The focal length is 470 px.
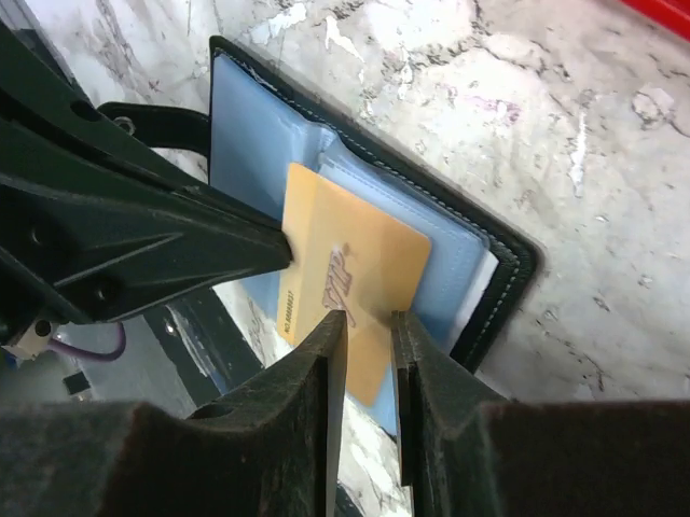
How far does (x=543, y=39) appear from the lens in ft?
0.334

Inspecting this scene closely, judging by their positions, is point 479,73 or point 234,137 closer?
point 479,73

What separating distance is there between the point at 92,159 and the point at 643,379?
0.571 ft

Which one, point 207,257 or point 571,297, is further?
point 207,257

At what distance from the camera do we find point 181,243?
0.167 metres

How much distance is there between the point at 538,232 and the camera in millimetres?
116

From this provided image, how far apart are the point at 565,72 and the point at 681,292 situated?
0.180ft

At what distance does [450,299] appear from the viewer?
5.16 inches

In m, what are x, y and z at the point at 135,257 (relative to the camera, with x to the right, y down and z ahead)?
(-0.074, 0.000, 0.174)

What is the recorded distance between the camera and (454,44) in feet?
0.392

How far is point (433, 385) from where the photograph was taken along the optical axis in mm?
84

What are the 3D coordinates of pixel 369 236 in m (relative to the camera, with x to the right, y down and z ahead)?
(0.008, -0.007, 0.146)

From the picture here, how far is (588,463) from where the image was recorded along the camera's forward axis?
2.9 cm

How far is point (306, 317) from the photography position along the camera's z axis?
185mm

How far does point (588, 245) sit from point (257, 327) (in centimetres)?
18.6

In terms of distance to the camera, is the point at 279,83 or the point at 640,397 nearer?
the point at 640,397

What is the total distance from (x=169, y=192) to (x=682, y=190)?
0.486ft
